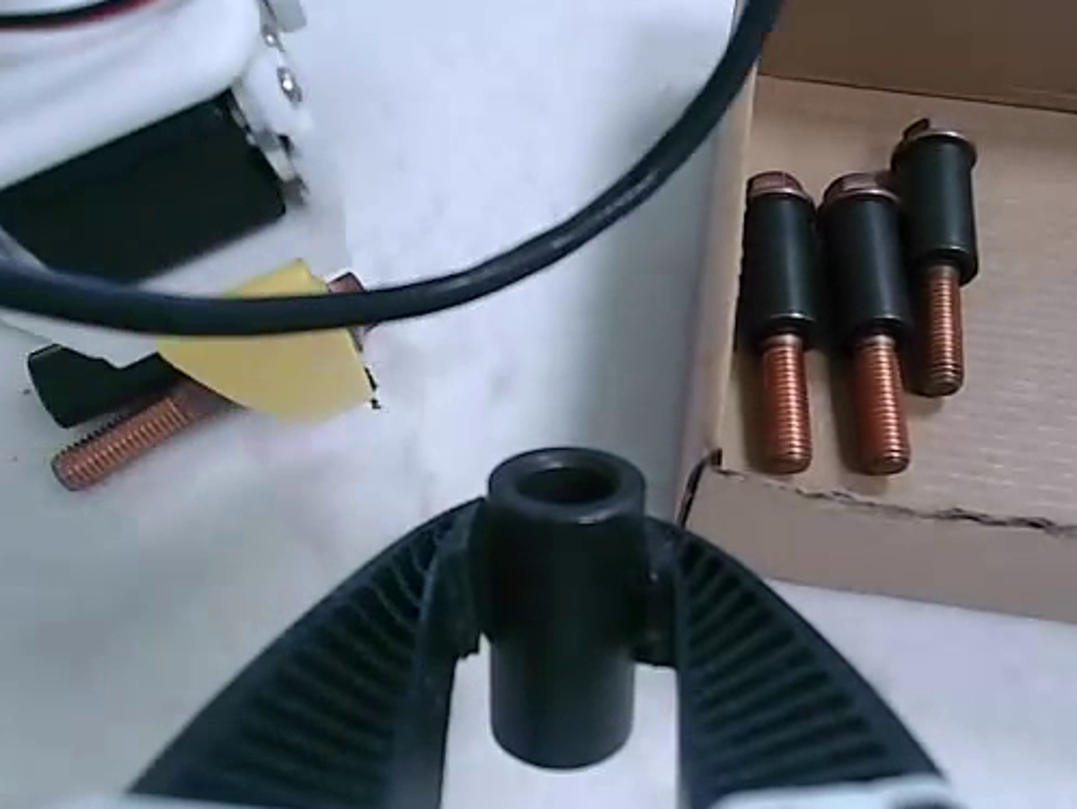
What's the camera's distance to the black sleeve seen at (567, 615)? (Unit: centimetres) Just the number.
12
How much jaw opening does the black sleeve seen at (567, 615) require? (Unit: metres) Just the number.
0.02
